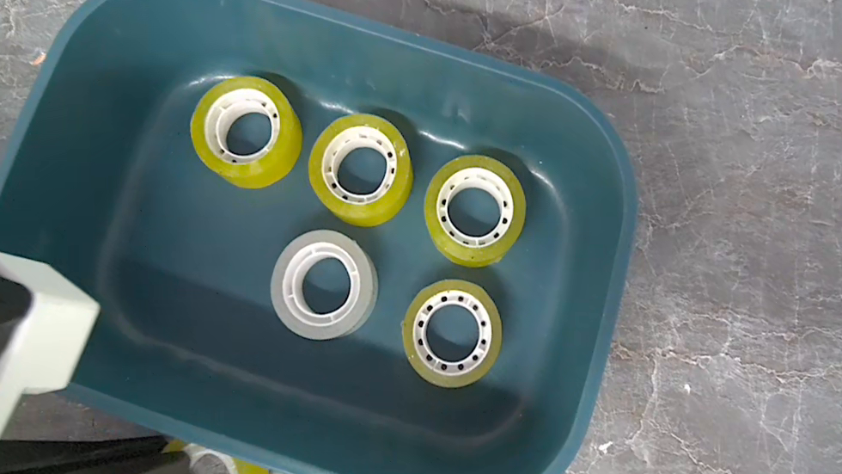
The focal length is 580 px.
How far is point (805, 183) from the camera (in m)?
0.296
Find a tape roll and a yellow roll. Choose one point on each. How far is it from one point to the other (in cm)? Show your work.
Tape roll: at (235, 98), depth ≈ 28.5 cm
Yellow roll: at (471, 173), depth ≈ 27.9 cm
Offset in the image plane ≈ 12.1 cm
Depth offset = 28.5 - 27.9 = 0.6 cm
Distance = √(offset in the image plane² + depth offset²) = √(12.1² + 0.6²) = 12.1 cm
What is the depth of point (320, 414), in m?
0.267
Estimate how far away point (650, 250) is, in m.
0.290
